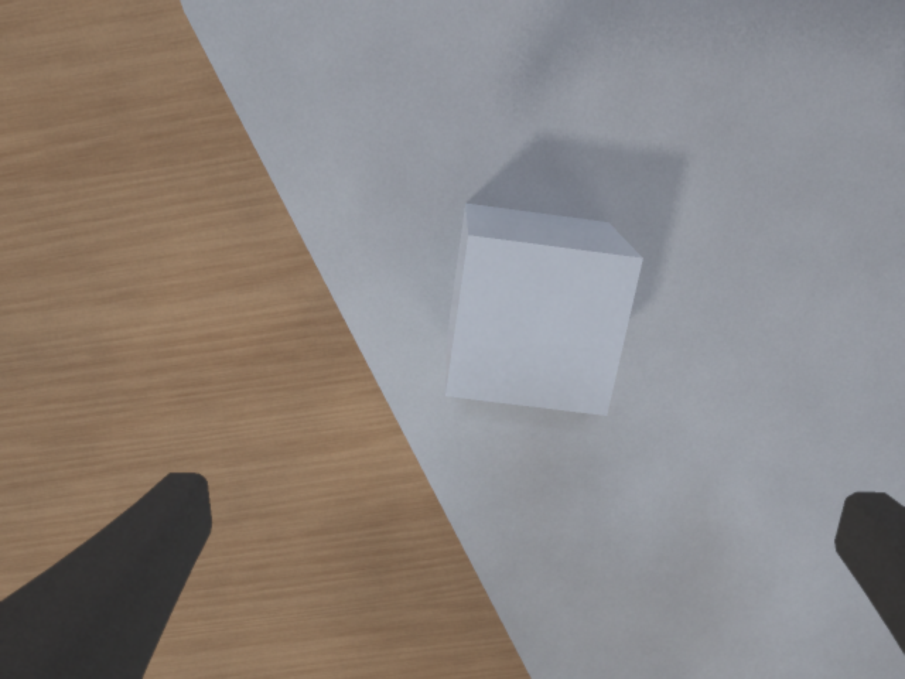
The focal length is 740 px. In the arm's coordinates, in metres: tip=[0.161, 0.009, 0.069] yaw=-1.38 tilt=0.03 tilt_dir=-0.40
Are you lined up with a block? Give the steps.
Block: pixel (539, 310)
Going straight down, the gripper lands at: (495, 330)
Error right in the image ≈ 0.010 m
Error up in the image ≈ 0.005 m
Image right, in the arm's axes = (cos(yaw), sin(yaw)) = (cos(-1.38), sin(-1.38)) = (0.190, -0.982)
Image up, in the arm's axes = (-sin(yaw), cos(yaw)) = (0.982, 0.190)
Move = error right × image right + error up × image up = 0.010 × (0.190, -0.982) + 0.005 × (0.982, 0.190) = (0.007, -0.009) m
Target = tip + move = (0.161, 0.009) + (0.007, -0.009) = (0.168, 0.000) m
Length of the move = √(0.007² + (-0.009)²) = 0.011 m
Lined up (within 0.02 m)? 0.011 < 0.02, so yes
